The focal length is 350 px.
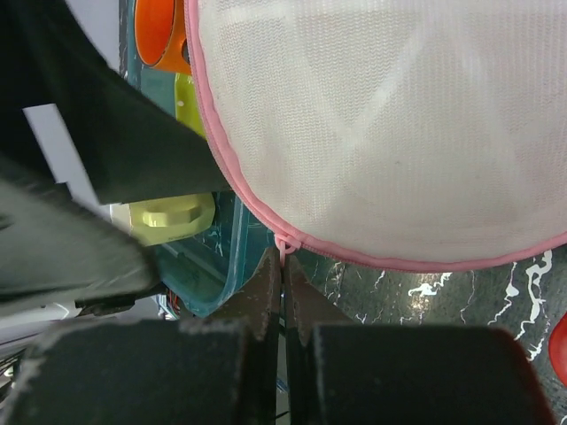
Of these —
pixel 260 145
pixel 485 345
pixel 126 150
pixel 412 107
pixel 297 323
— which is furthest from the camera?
pixel 126 150

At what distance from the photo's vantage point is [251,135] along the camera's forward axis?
0.119 meters

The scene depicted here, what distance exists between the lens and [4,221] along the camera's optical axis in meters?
0.084

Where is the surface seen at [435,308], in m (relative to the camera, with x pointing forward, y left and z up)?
(0.254, -0.109, -0.068)

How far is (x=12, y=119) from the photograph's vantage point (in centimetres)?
14.0

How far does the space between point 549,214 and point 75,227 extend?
13.2 centimetres

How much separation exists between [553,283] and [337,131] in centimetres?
18.0

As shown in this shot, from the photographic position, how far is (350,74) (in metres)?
0.101

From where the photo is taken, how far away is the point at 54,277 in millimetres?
90

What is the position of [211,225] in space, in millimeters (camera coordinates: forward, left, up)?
(457, 100, -12)

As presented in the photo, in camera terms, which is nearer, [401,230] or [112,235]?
[112,235]

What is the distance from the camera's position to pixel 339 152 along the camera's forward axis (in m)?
0.109

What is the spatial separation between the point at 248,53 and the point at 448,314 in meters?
0.225

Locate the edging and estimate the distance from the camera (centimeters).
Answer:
[354, 256], 12.0 centimeters

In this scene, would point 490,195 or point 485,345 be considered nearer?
point 485,345

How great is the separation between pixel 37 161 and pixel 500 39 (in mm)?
185

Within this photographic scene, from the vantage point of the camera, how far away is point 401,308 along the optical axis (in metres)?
0.275

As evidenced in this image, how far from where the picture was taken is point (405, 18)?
94 millimetres
